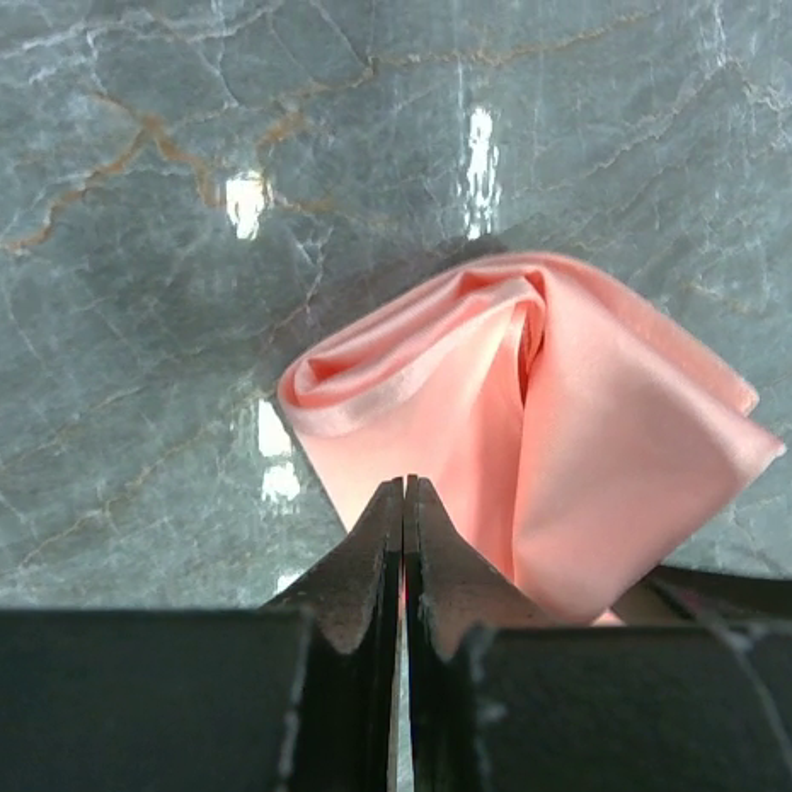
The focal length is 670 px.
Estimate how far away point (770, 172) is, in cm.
23.5
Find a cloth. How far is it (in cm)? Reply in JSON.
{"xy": [578, 433], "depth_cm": 19.5}
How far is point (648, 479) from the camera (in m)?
0.189
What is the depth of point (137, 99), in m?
0.138
